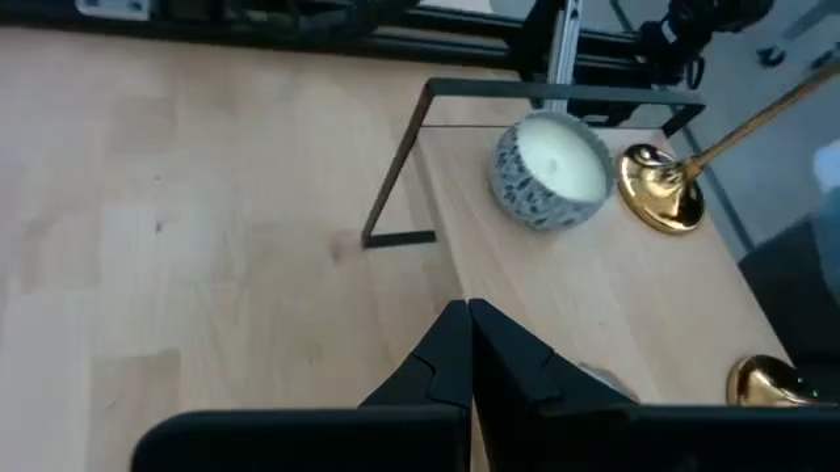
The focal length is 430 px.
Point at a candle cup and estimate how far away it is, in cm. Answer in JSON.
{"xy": [544, 207], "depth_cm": 20.4}
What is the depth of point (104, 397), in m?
0.259
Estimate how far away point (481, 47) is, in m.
0.501
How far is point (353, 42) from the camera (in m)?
0.444
